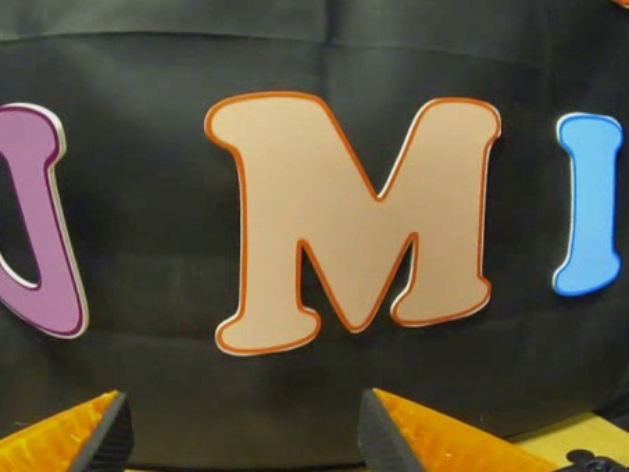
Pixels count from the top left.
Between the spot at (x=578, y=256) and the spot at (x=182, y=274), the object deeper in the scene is the spot at (x=578, y=256).
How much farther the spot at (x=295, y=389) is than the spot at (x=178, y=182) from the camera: 9 centimetres.
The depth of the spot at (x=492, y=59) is 47 centimetres.
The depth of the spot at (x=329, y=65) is 42 centimetres.
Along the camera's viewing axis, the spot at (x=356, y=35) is 42 centimetres out.
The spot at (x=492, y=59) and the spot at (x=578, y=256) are 34 centimetres apart.
